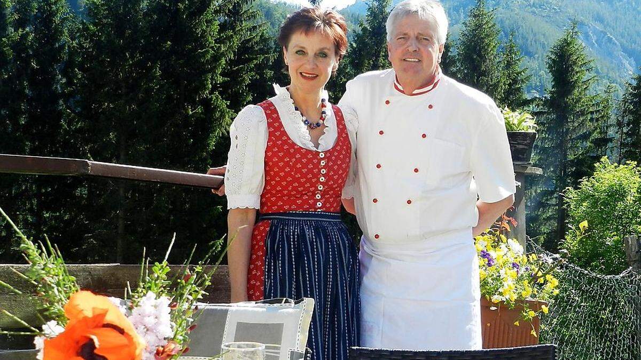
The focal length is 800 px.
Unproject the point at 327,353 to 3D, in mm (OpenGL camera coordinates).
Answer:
(16, -429, -1982)

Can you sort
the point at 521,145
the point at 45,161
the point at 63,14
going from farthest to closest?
the point at 63,14, the point at 521,145, the point at 45,161

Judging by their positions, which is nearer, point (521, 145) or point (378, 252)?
point (378, 252)

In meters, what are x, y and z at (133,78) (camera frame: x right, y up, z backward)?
(-5.12, 2.79, -21.97)

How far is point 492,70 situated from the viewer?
32219 millimetres

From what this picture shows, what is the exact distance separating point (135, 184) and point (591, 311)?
1447 cm

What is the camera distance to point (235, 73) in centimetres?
2367

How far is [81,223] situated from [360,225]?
19.8m

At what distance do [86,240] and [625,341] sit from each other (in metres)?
15.0

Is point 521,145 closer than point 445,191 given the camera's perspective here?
No

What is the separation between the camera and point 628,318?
8.01 m

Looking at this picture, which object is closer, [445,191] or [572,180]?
[445,191]

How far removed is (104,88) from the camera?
21766 mm

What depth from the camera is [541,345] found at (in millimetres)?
1245

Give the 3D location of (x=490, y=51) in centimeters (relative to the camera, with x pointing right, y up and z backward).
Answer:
(689, 523, -3259)

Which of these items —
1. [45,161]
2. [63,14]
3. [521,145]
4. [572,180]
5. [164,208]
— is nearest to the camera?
[45,161]

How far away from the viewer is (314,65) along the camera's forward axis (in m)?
2.05

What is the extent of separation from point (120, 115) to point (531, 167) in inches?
727

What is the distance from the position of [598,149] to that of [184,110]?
839 inches

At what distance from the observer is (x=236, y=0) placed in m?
24.8

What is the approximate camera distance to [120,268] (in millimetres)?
2033

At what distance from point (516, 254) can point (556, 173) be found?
115 feet

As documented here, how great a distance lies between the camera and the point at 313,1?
33.2m
